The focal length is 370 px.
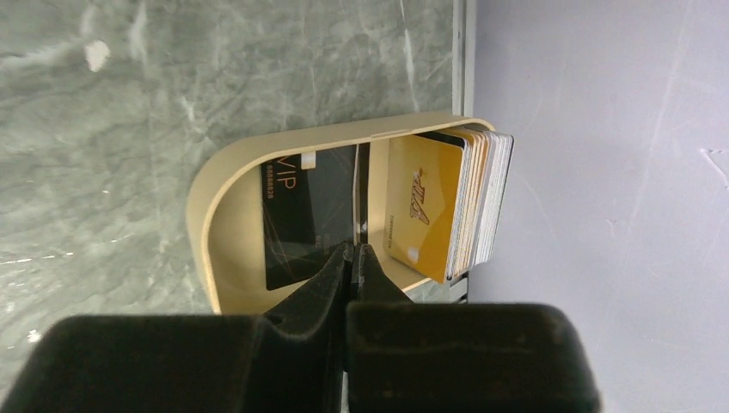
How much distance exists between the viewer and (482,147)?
20.3 centimetres

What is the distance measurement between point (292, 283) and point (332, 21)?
0.486 ft

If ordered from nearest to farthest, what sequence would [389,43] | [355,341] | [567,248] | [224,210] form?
[355,341], [224,210], [389,43], [567,248]

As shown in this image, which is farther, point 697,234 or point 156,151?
point 697,234

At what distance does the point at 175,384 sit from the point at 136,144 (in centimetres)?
15.8

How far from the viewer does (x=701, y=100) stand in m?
0.201

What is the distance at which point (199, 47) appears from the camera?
0.160 metres

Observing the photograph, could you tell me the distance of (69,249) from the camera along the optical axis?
156 mm

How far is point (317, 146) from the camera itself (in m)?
0.166

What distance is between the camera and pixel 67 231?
154mm

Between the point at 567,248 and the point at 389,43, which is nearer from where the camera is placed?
the point at 389,43

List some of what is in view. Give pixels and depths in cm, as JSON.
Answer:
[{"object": "tray", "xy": [211, 216], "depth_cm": 14.2}]

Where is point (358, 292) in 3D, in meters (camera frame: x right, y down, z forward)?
(-0.003, 0.022, 0.093)

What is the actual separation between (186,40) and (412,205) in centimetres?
14.6

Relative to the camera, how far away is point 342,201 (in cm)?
22.6

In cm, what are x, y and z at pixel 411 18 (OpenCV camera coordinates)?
(2.4, -11.0, 22.0)

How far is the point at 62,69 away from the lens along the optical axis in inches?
5.37

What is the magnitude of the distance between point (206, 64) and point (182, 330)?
6.30 inches
